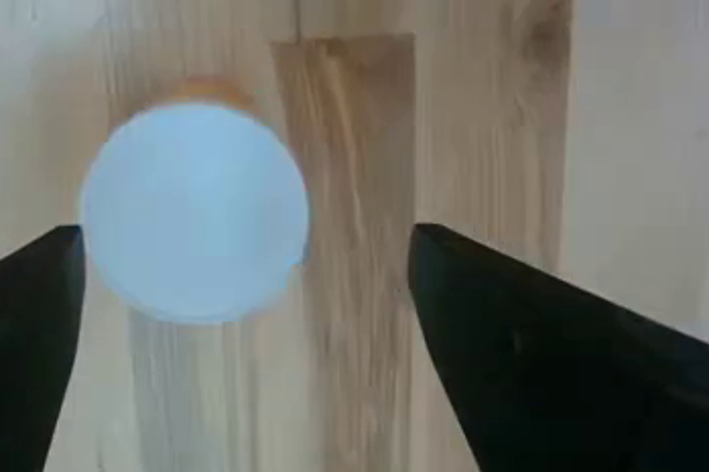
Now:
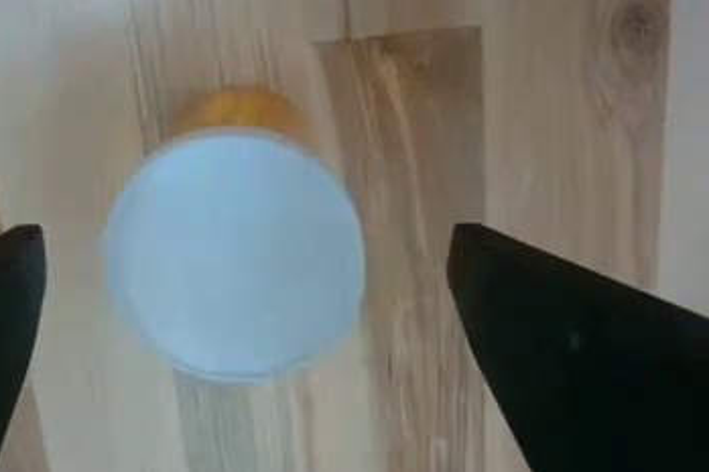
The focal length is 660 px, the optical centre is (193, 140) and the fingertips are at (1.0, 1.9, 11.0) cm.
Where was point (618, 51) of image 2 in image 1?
[528, 62]
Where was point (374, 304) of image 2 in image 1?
[316, 278]
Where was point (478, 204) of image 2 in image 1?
[409, 195]
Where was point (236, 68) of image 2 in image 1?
[198, 61]
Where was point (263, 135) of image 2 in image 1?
[229, 105]
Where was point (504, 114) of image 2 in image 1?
[432, 114]
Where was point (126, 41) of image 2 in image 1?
[100, 35]
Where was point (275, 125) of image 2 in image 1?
[236, 103]
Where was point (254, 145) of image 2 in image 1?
[218, 114]
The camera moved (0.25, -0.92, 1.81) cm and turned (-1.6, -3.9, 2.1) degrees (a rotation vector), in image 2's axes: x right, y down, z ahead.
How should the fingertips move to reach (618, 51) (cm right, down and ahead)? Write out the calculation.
Same point in image 1: (528, 62)
Lens distortion: small
With the camera's turn undone = (528, 62) rotated by (1.6, 3.9, -2.1) degrees = (585, 26)
Disparity in x = 585 - 618 = -33 px
Pixels from centre = 585 - 193 = 392 px
Depth = (focal length * move right - pixels from centre * move ahead) / disparity = (660 * 0.25 - 392 * 1.81) / (-33) = (165 - 709.52) / (-33) = -544.52 / (-33) = 16.5 cm
Right of the camera ≈ 10.8 cm
Down from the camera ≈ -2.2 cm
From the fingertips = (right, down, depth) - fingertips = (10.8, -2.2, 16.5) - (1.0, 1.9, 11.0) = (9.8, -4.1, 5.5) cm
Would the fingertips close on that exact spot? no
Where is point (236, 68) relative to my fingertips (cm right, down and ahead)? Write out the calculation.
Same point in image 1: (198, 61)
Lens distortion: small
With the camera's turn undone = (198, 61) rotated by (1.6, 3.9, -2.1) degrees = (240, 41)
Disparity in y = 41 - 68 = -27 px
Pixels from centre = 41 - 140 = -99 px
Depth = (focal length * move down - pixels from centre * move ahead) / disparity = (660 * (-0.92) - (-99) * 1.81) / (-27) = (-607.2 - (-179.19)) / (-27) = -428.01 / (-27) = 15.9 cm
Right of the camera = (x - centre x) * depth / focal length = (236 - 193) * 15.9 / 660 = 1.0 cm
Down from the camera = (y - centre y) * depth / focal length = (68 - 140) * 15.9 / 660 = -1.7 cm
From the fingertips = (right, down, depth) - fingertips = (1.0, -1.7, 15.9) - (1.0, 1.9, 11.0) = (0.0, -3.6, 4.9) cm
Would the fingertips close on that exact spot? no
